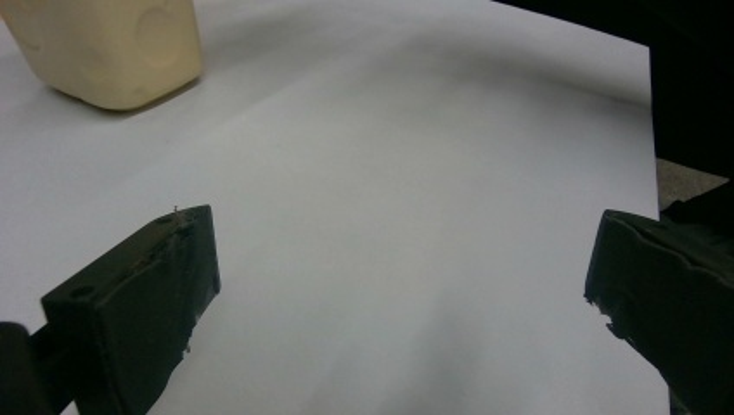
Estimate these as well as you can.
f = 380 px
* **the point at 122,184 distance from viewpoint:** 19.5 centimeters
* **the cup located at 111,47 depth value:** 20.3 centimeters
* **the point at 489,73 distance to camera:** 35.1 centimeters
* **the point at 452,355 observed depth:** 15.2 centimeters
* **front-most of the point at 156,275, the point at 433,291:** the point at 156,275
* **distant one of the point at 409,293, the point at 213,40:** the point at 213,40
